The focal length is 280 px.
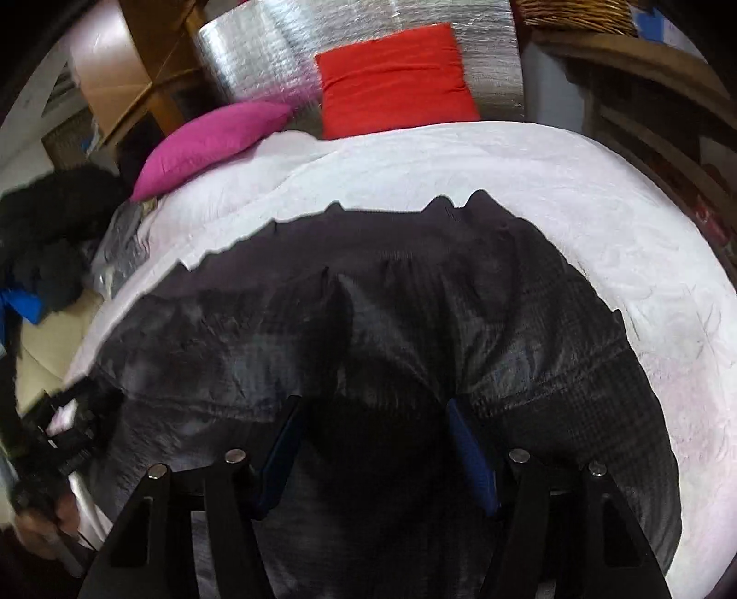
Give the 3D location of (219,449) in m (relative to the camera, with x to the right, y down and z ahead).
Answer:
(-0.067, 0.055, 0.102)

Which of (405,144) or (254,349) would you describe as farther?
(405,144)

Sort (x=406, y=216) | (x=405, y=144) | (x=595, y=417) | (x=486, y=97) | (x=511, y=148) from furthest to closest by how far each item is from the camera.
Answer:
(x=486, y=97)
(x=405, y=144)
(x=511, y=148)
(x=406, y=216)
(x=595, y=417)

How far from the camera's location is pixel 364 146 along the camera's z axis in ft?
1.49

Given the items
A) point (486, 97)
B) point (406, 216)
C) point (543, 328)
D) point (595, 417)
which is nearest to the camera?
point (595, 417)

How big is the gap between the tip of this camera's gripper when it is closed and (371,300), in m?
0.05

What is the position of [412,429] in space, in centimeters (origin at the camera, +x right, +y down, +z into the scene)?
(1.5, 4.1, 10.5)

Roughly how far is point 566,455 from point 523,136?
1.731ft

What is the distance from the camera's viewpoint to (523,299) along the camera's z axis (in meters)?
0.12

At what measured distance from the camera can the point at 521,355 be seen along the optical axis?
0.351 feet

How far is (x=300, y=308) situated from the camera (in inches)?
5.50

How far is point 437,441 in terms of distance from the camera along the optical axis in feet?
0.34

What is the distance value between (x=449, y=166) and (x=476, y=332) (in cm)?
30.3

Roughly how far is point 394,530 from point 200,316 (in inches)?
7.10

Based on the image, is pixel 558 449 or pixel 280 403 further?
pixel 280 403

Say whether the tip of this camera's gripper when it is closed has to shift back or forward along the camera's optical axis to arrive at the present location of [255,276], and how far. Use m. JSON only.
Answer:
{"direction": "forward", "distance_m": 0.077}

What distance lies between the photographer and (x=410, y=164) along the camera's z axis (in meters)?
0.35

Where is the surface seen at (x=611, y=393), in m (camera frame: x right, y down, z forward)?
(0.100, 0.029, 0.084)

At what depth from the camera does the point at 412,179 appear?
0.32 m

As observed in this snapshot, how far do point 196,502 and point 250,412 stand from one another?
6.2cm

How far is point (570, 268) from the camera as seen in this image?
4.98 inches

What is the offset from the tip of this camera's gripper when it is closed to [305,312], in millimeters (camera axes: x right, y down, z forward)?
(-34, -42, 6)

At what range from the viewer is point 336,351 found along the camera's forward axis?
0.12m

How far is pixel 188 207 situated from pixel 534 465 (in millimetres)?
718

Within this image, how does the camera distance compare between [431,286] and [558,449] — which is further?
[431,286]

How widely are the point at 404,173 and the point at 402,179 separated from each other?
0.076 ft

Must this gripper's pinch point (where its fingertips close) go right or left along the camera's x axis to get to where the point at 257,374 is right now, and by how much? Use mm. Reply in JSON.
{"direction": "left", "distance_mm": 55}
